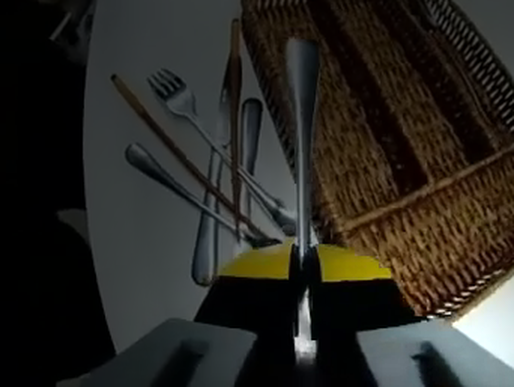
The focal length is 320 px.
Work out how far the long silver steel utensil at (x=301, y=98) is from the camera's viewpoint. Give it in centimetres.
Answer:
That's 13.0 cm.
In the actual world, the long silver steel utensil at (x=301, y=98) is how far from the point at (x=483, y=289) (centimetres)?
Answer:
About 20.2 cm apart.
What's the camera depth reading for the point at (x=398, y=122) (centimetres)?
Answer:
Around 23.4 cm.
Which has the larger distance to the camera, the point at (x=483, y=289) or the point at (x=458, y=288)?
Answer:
The point at (x=458, y=288), it's more distant.
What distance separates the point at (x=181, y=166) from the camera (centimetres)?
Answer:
The point at (x=181, y=166) sits about 26.5 cm away.
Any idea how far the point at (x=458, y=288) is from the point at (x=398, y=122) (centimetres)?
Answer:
approx 15.6 cm
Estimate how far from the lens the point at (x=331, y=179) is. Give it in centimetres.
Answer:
Looks like 25.9 cm.
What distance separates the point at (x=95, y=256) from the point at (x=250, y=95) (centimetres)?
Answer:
Looks like 20.2 cm.
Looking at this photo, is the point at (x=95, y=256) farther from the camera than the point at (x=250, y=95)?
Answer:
No
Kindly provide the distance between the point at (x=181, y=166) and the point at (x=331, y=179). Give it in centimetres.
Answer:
My estimate is 12.6 cm.
